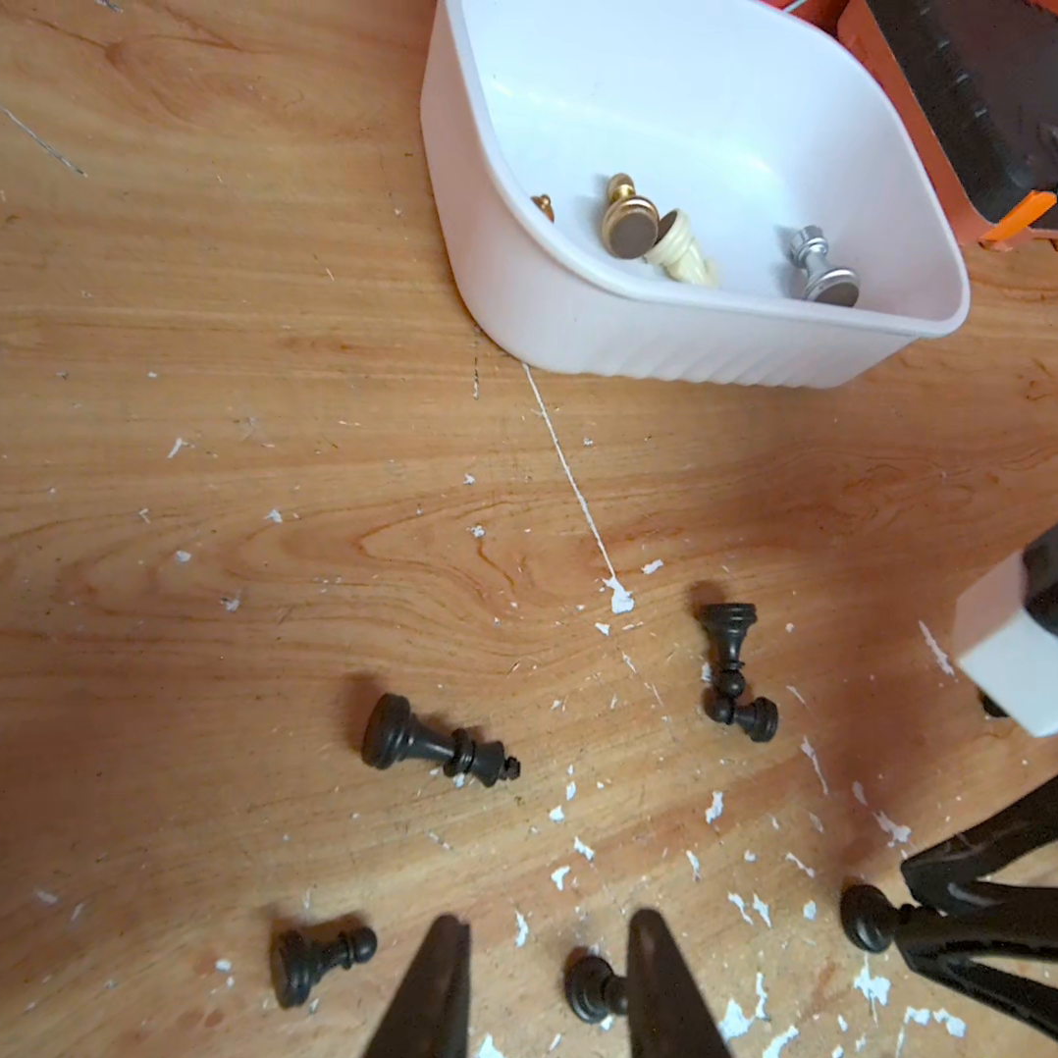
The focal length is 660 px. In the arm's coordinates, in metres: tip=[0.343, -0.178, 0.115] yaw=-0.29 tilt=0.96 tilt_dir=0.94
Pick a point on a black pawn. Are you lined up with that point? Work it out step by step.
Black pawn: at (591, 989)
Spot straight below the gripper: (385, 914)
Gap right in the picture: about 0.057 m
Gap up in the picture: about -0.019 m
Picture right, in the arm's axes = (cos(yaw), sin(yaw)) = (cos(-0.29), sin(-0.29)) = (0.958, -0.286)
Picture up, in the arm's axes = (-sin(yaw), cos(yaw)) = (0.286, 0.958)
Move = gap right * picture right + gap up * picture up = 0.057 * (0.958, -0.286) + (-0.019) * (0.286, 0.958) = (0.049, -0.035) m
Target = tip + move = (0.343, -0.178) + (0.049, -0.035) = (0.392, -0.213) m
Length of the move = sqrt(0.049^2 + (-0.035)^2) = 0.060 m
Lined up (within 0.02 m)? 0.060 >= 0.02, so no
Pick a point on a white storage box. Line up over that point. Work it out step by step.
White storage box: at (662, 337)
Spot straight below the gripper: (385, 914)
Gap right in the picture: about 0.075 m
Gap up in the picture: about 0.177 m
Picture right, in the arm's axes = (cos(yaw), sin(yaw)) = (cos(-0.29), sin(-0.29)) = (0.958, -0.286)
Picture up, in the arm's axes = (-sin(yaw), cos(yaw)) = (0.286, 0.958)
Move = gap right * picture right + gap up * picture up = 0.075 * (0.958, -0.286) + 0.177 * (0.286, 0.958) = (0.122, 0.148) m
Target = tip + move = (0.343, -0.178) + (0.122, 0.148) = (0.465, -0.030) m
Length of the move = sqrt(0.122^2 + 0.148^2) = 0.192 m
Lined up before the move (within 0.02 m)? 0.192 >= 0.02, so no
